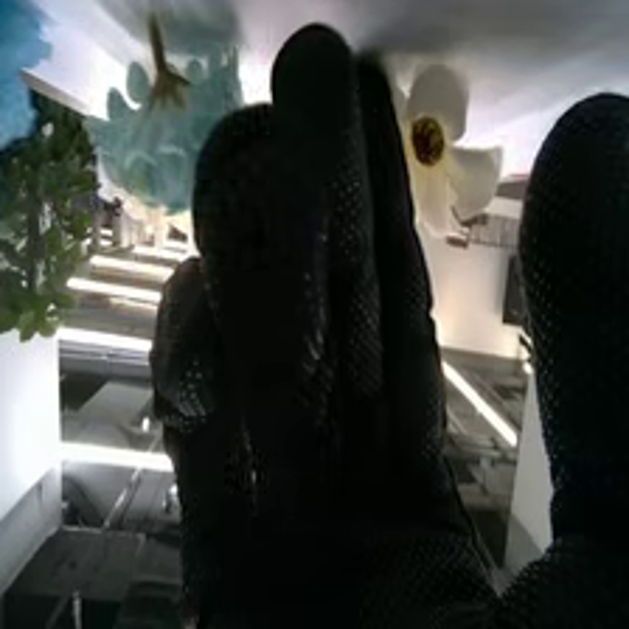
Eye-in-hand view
Q: What is the depth value of the spot at pixel <26, 248>? [m]
A: approx. 2.04 m
Q: What is the depth value of the spot at pixel <32, 217>? [m]
A: approx. 2.02 m
Q: Distance, the spot at pixel <26, 248> to the spot at pixel <32, 217>? [m]
A: approx. 0.12 m
